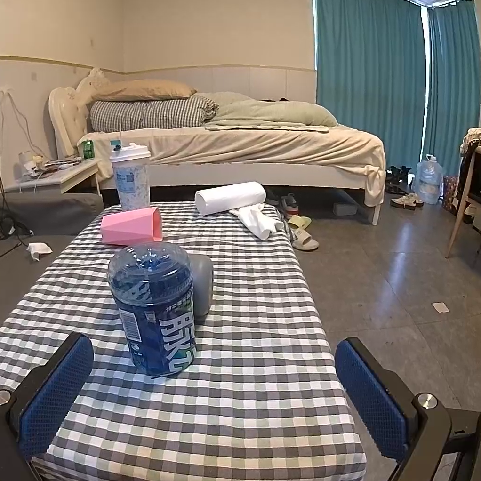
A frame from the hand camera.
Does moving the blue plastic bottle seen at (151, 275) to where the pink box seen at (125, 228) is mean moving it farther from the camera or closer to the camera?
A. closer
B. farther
B
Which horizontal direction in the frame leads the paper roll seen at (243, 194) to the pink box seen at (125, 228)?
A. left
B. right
A
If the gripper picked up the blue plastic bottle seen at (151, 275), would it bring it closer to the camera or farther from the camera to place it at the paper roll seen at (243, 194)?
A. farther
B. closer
A
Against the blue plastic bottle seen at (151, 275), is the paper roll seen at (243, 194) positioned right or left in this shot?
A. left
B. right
B
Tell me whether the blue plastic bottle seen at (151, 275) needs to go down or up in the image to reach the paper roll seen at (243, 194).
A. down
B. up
B
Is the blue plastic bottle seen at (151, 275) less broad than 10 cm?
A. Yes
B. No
A
